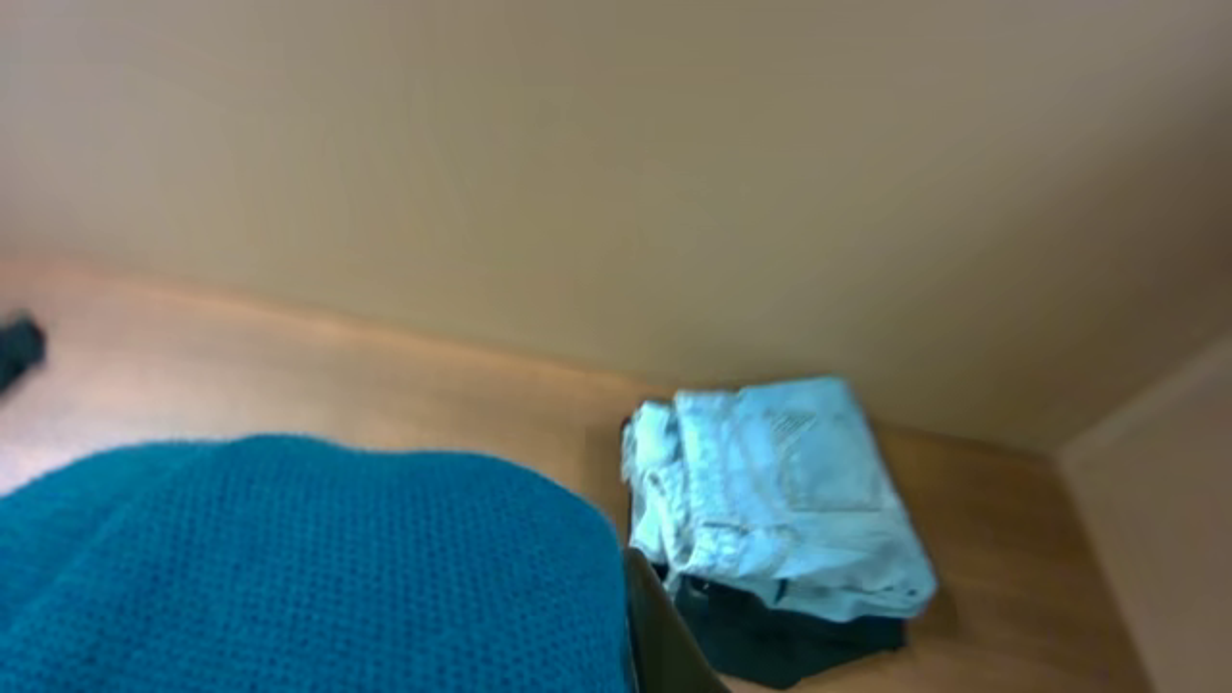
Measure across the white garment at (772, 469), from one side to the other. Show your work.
Real span: about 24.2 cm
Edge pixels: (765, 385), (786, 607)
Span in pixels = sqrt((786 - 765)^2 + (607 - 385)^2) = 223 px
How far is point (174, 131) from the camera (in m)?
0.615
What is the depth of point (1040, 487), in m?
0.745
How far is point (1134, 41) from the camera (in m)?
0.430
